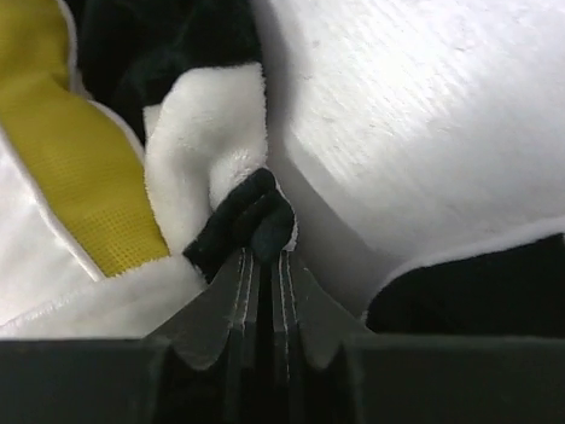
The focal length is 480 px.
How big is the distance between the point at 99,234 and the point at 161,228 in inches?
0.65

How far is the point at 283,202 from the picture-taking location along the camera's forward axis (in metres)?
0.132

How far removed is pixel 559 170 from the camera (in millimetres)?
103

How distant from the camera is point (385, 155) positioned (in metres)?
0.127

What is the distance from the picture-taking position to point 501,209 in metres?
0.114

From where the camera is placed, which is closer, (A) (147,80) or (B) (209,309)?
(B) (209,309)

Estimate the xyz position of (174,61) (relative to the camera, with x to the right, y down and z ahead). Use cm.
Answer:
(-3.1, -4.3, 13.5)

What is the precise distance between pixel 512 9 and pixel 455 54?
1.4cm

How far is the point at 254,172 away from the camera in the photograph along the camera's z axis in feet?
0.431

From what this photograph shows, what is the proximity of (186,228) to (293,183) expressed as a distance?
0.124 feet

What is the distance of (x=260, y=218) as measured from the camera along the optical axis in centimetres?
12.8

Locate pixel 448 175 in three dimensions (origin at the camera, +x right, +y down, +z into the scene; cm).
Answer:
(4.1, -0.9, 11.9)

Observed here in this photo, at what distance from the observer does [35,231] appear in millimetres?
130

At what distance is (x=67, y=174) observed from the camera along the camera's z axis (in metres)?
0.137

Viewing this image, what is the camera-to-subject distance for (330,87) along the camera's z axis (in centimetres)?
12.9

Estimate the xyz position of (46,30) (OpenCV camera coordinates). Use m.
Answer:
(-0.084, -0.064, 0.164)

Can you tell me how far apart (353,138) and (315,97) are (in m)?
0.016

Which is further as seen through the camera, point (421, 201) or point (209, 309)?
point (421, 201)

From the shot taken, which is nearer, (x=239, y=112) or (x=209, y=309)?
(x=209, y=309)

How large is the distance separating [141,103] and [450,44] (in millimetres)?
92

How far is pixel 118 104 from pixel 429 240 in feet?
0.357
